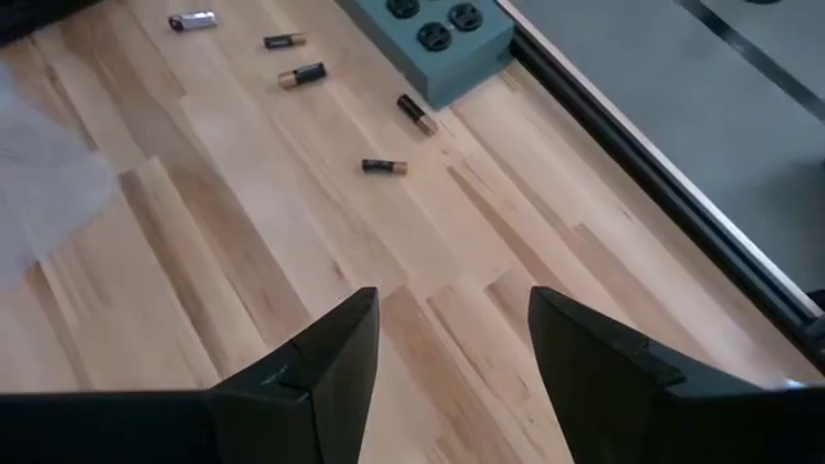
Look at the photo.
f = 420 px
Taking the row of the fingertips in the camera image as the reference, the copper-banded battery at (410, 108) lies above it.
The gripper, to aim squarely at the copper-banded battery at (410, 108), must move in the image up.
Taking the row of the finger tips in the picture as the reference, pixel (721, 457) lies below it.
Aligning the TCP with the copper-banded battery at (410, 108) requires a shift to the left.
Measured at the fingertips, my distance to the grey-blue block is 34 cm.
